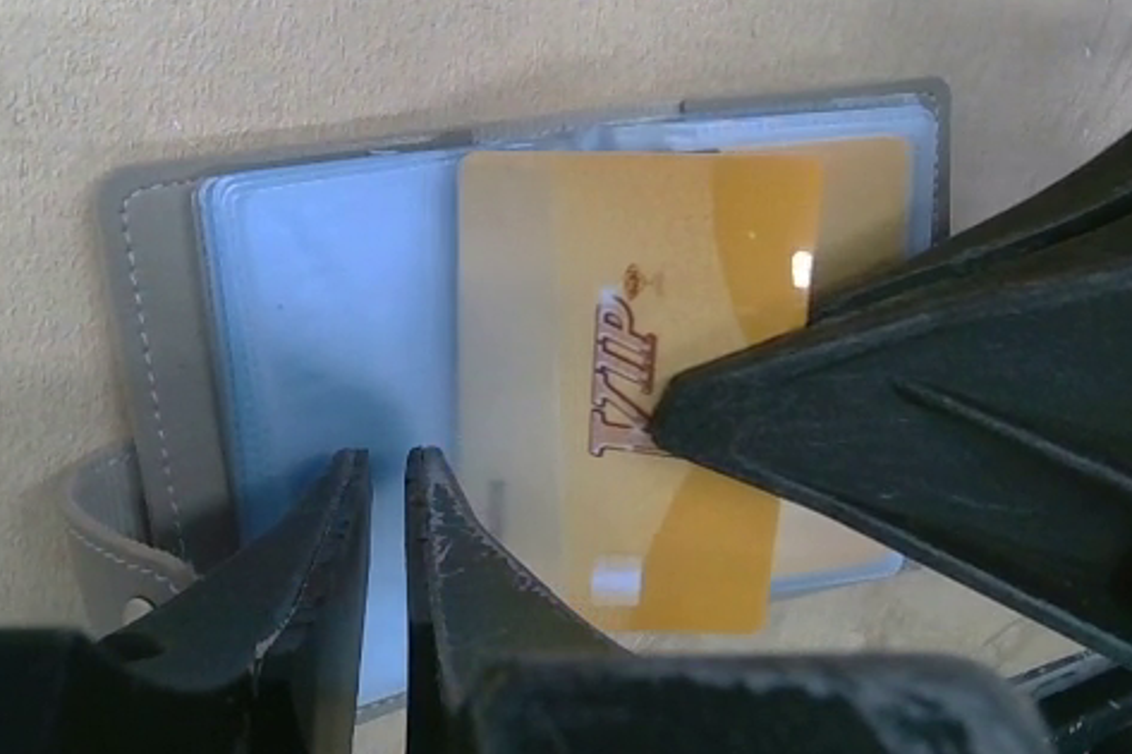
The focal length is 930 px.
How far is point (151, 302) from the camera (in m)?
0.137
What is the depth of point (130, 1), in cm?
12.7
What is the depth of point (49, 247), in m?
0.130
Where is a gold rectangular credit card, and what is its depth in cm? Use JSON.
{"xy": [613, 269], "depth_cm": 14.9}
